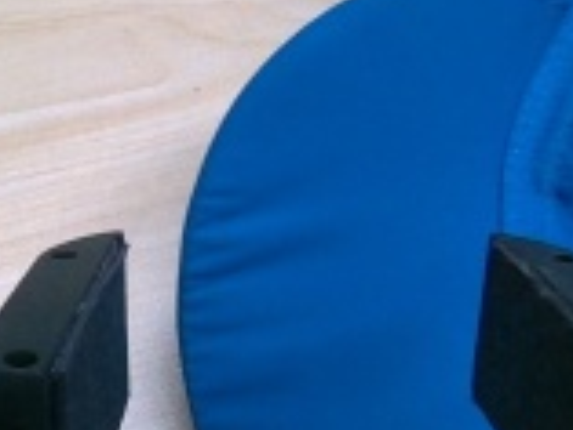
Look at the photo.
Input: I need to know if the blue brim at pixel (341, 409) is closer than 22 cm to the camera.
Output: yes
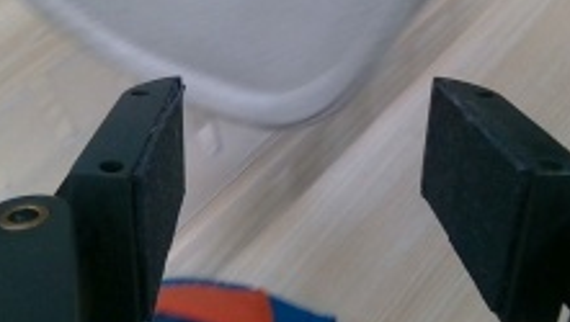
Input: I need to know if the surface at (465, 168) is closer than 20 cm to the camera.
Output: yes
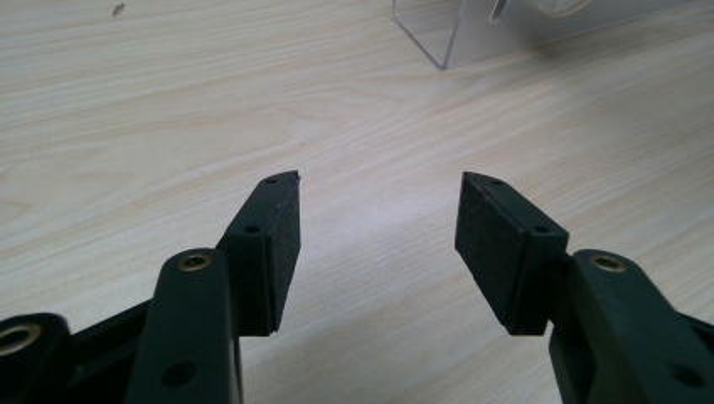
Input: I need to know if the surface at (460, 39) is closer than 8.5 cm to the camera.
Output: no
